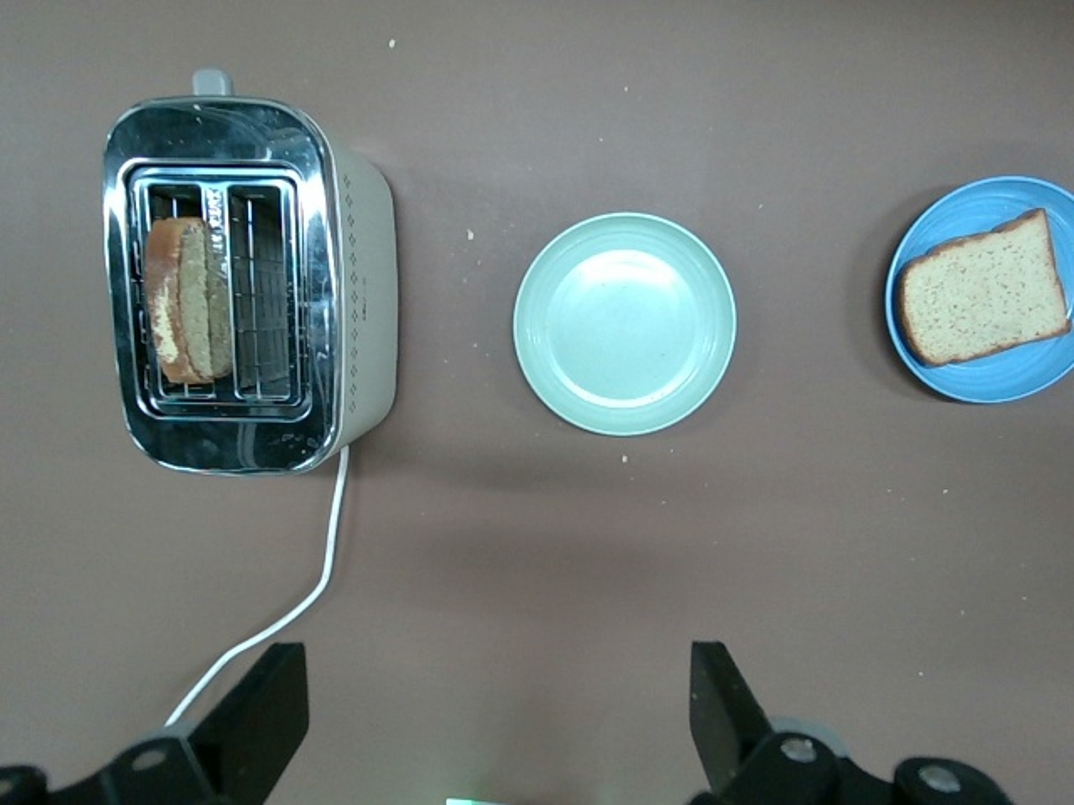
1. Scanning this image left to right, as in English, would you reach the toaster before or after the centre?
before
2. To slide the toaster to the horizontal centre of the photo, which way should it move, right or left?
right
